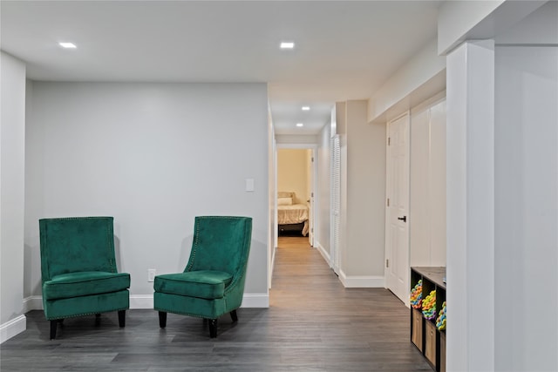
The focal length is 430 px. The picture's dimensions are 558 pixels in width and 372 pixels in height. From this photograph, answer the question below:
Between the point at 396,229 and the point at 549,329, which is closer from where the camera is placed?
the point at 549,329

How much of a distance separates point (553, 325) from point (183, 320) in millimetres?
2964

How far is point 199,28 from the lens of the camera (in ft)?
9.65

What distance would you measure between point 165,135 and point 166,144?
91mm

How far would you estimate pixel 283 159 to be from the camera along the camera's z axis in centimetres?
1191

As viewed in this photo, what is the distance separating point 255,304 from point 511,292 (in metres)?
2.70

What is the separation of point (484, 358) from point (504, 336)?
0.58ft

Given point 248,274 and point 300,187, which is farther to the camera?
point 300,187

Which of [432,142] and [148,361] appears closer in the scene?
[148,361]

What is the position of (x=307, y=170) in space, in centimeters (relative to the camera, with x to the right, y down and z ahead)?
(75, -42, 1151)

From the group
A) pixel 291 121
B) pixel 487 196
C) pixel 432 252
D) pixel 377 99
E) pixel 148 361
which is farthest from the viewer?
pixel 291 121

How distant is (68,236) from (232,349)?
189 centimetres

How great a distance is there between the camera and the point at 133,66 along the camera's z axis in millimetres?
3895

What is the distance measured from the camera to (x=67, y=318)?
387 centimetres

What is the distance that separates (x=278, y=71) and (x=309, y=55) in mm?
571

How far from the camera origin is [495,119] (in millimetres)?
2334

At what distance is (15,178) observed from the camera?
12.0ft

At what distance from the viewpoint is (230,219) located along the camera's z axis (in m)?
4.20

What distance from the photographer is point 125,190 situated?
14.7ft

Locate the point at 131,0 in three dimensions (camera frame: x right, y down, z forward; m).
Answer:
(-0.85, -1.07, 2.50)

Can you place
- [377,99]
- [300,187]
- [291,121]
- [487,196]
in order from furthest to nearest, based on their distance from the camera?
1. [300,187]
2. [291,121]
3. [377,99]
4. [487,196]

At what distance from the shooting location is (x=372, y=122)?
5301mm

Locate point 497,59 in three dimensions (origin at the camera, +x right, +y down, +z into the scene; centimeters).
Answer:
(119, -69, 236)
